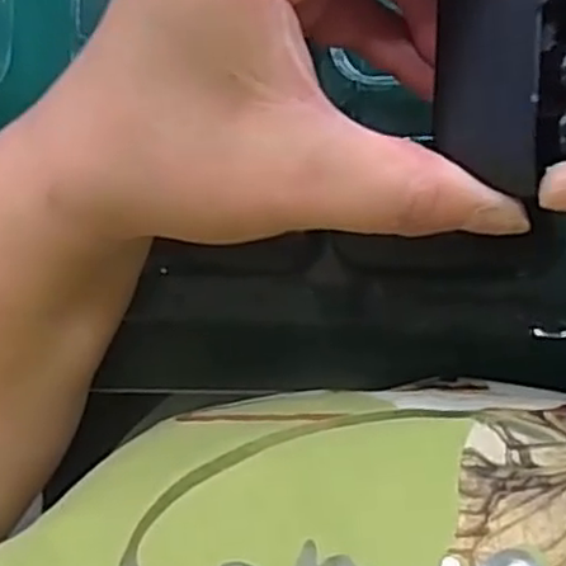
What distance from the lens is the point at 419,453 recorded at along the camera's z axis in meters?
0.233

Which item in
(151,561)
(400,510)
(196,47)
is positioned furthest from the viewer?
(400,510)

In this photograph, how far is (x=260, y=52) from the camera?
7.12 inches

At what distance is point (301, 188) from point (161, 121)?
0.035m

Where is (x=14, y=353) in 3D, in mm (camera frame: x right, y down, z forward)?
(-75, 19, 237)

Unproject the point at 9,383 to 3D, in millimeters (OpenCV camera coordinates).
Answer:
(-79, 29, 244)

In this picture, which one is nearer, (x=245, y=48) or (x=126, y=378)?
(x=245, y=48)

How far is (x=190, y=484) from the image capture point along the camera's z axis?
218mm

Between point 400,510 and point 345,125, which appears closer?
point 345,125

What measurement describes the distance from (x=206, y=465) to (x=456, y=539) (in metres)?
0.066

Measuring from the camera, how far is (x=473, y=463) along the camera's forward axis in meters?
0.231

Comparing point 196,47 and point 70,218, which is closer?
point 196,47

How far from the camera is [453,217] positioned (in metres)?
0.202

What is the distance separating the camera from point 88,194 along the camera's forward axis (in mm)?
205

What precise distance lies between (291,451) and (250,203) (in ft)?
0.241

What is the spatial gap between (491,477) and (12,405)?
137 millimetres

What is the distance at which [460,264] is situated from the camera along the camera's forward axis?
0.950ft

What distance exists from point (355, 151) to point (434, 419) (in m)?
0.086

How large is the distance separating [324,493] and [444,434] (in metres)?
0.038

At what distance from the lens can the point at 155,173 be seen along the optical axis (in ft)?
0.639

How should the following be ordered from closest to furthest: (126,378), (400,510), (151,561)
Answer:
(151,561), (400,510), (126,378)

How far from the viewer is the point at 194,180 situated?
19.2 cm

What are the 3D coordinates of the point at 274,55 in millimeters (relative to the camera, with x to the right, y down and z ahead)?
(-2, -51, 183)
